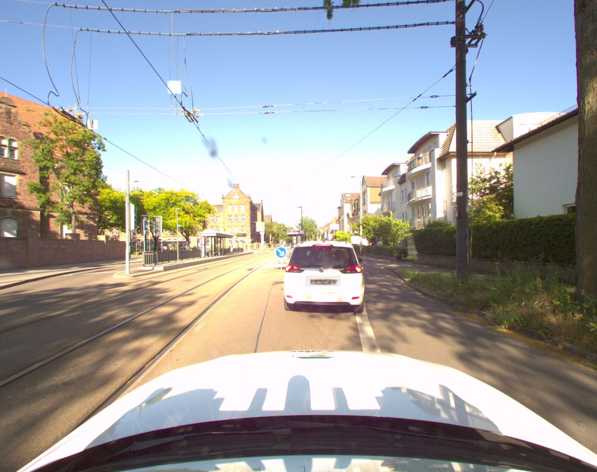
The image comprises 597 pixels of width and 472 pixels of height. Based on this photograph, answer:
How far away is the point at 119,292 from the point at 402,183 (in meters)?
31.3

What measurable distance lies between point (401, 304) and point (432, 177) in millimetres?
21471

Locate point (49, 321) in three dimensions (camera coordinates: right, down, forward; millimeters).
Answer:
(-5355, 1820, 6216)

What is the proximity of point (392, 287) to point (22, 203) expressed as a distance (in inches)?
1622

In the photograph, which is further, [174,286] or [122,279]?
[122,279]

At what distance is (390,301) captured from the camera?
24.8 ft

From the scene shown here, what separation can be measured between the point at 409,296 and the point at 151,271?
47.1 feet

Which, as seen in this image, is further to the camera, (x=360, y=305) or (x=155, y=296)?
(x=155, y=296)

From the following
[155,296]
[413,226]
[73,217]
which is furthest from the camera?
[73,217]

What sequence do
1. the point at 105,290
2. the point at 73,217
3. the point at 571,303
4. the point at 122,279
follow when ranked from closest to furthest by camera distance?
the point at 571,303 → the point at 105,290 → the point at 122,279 → the point at 73,217

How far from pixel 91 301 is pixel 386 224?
24.7m

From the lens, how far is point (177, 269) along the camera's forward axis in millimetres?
19746

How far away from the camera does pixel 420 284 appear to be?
32.0ft

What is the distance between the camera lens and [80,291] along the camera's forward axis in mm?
10396

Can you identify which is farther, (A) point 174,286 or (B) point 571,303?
(A) point 174,286

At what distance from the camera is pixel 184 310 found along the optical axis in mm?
6905

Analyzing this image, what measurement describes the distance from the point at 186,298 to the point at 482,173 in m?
20.7

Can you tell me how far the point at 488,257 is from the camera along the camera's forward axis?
12.0 meters

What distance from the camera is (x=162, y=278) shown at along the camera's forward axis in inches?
563

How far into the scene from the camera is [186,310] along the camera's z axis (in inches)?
275

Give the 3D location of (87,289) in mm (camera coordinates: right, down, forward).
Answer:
(-7888, 1997, 10811)

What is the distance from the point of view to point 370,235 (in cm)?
3462

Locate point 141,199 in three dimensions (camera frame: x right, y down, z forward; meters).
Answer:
(-29.94, -6.82, 55.36)
